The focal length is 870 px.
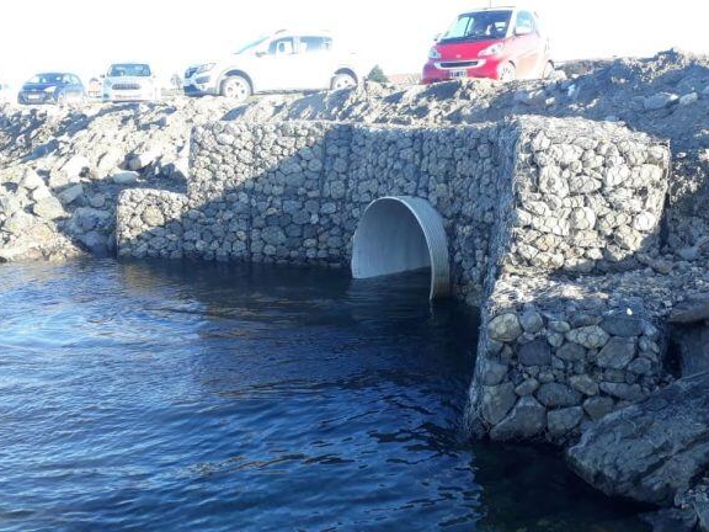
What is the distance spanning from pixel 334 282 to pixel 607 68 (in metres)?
7.19

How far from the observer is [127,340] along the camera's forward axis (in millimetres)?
11865

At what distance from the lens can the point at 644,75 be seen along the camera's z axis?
53.7 feet

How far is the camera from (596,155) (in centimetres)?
969

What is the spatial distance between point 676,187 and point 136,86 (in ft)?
73.8

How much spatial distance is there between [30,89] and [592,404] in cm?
3171

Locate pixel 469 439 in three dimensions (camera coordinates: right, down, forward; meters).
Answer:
(1.11, 1.67, 8.36)

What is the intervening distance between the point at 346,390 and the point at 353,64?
637 inches

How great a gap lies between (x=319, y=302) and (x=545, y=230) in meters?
4.96

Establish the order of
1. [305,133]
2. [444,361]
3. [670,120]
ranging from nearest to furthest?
1. [444,361]
2. [670,120]
3. [305,133]

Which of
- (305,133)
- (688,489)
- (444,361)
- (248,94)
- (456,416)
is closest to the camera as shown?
(688,489)

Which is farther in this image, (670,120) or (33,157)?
(33,157)

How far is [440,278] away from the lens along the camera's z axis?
1269 cm

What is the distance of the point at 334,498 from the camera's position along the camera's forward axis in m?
7.45

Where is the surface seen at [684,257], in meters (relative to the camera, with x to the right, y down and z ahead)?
(3.60, -0.09, 9.41)

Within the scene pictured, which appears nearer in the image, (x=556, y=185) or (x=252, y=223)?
(x=556, y=185)

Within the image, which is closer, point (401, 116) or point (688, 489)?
point (688, 489)

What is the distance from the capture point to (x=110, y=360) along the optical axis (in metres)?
11.1

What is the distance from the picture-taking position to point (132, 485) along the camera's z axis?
7.74 meters

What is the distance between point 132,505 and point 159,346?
172 inches

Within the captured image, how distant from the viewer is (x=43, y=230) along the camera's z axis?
17809 millimetres

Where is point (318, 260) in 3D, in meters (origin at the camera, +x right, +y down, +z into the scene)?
(-0.69, -0.10, 16.41)

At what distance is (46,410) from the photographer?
31.2 ft
